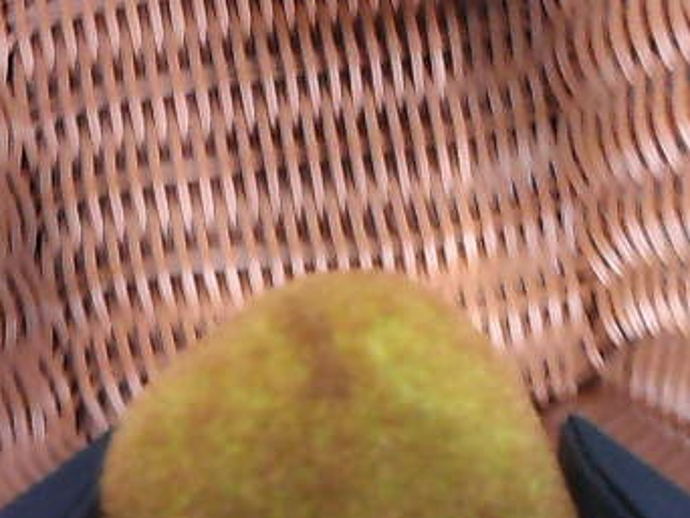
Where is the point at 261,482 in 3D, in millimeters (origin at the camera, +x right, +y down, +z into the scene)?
(-8, 23, 94)

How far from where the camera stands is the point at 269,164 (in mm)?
225

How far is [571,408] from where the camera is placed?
0.737ft

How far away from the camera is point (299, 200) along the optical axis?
0.744 feet

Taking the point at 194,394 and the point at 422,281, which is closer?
the point at 194,394

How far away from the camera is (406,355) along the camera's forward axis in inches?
3.93

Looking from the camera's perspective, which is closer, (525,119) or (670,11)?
(670,11)

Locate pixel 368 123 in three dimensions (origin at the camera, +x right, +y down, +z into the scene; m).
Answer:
(0.006, -0.034, 0.228)

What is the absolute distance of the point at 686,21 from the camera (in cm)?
18.5

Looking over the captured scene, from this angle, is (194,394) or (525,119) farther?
(525,119)

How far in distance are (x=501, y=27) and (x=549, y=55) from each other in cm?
1.5

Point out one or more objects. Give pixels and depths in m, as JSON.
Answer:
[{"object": "basket", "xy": [301, 146], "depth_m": 0.229}, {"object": "orange-brown oval fruit", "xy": [350, 508], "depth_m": 0.093}]

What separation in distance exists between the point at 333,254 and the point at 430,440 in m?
0.134

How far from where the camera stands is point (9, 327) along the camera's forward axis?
8.34 inches

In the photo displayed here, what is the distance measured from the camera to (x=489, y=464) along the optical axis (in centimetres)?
9.6

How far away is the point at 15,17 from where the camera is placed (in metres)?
0.221

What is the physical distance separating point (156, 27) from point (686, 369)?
148 mm

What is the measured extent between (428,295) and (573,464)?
29mm
